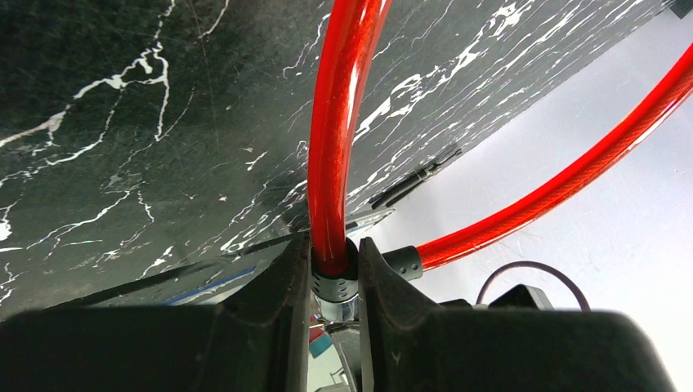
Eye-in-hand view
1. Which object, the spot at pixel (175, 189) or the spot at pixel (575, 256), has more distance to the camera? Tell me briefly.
It's the spot at pixel (575, 256).
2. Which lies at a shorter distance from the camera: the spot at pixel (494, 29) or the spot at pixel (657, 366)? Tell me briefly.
The spot at pixel (657, 366) sits closer.
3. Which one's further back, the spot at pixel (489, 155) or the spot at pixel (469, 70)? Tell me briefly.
It's the spot at pixel (489, 155).
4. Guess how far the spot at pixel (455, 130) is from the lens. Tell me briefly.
Maybe 41.9 centimeters.
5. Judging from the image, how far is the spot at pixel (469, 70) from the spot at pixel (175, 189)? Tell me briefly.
Just about 21.0 centimeters.
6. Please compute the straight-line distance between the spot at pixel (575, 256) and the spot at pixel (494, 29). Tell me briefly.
approx 61.0 centimeters
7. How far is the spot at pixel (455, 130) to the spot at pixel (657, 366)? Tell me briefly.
~41.5 centimeters
